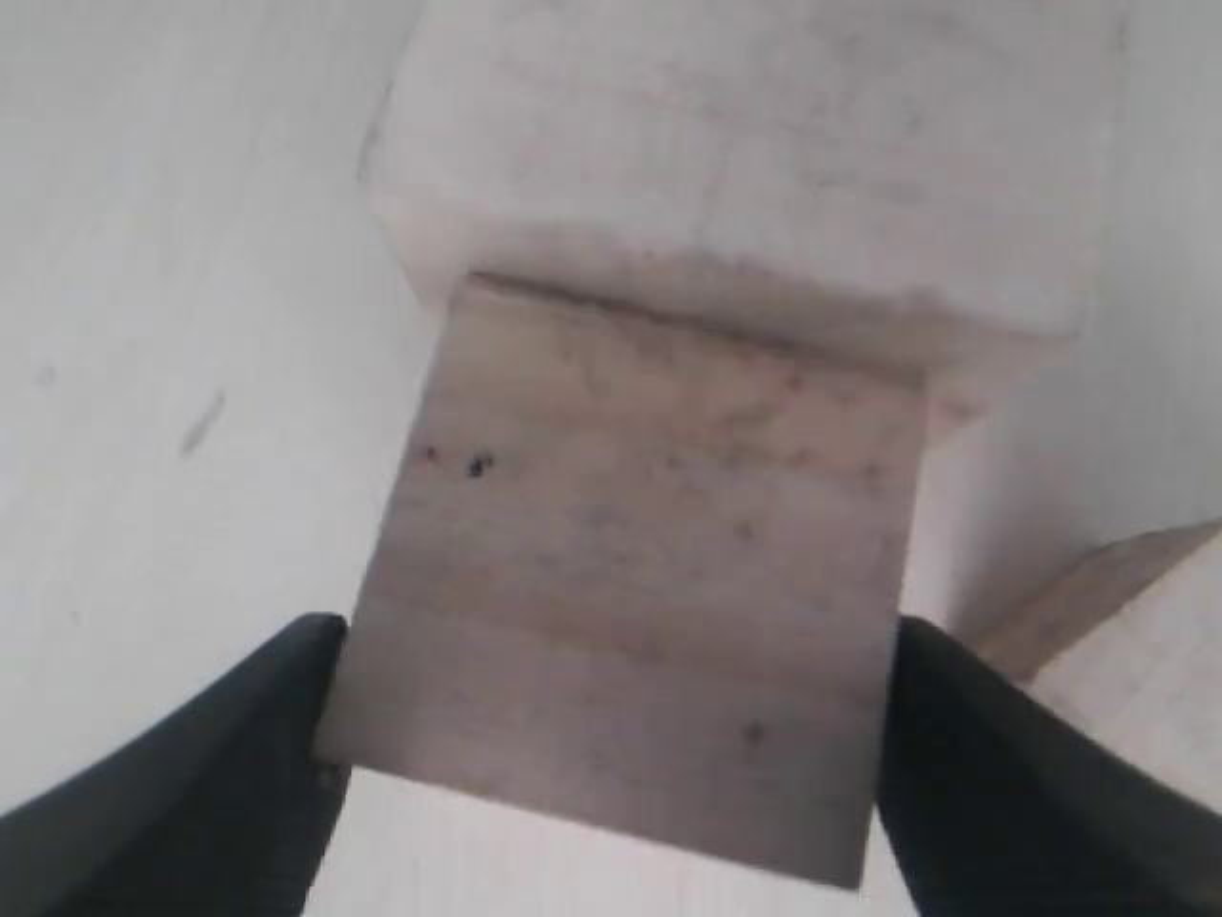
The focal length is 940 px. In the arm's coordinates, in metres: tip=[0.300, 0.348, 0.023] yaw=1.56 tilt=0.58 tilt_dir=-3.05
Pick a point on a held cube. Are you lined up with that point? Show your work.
Held cube: pixel (650, 554)
Going straight down, the gripper lands at: (604, 669)
Gap right in the picture ≈ 0.006 m
Gap up in the picture ≈ 0.013 m
Picture right, in the arm's axes = (cos(yaw), sin(yaw)) = (cos(1.56), sin(1.56)) = (0.011, 1.000)
Picture up, in the arm's axes = (-sin(yaw), cos(yaw)) = (-1.000, 0.011)
Move = gap right * picture right + gap up * picture up = 0.006 * (0.011, 1.000) + 0.013 * (-1.000, 0.011) = (-0.013, 0.006) m
Goal = tip + move = (0.300, 0.348) + (-0.013, 0.006) = (0.287, 0.354) m
Distance to move = sqrt((-0.013)^2 + 0.006^2) = 0.014 m
Lined up (within 0.02 m)? 0.014 < 0.02, so yes
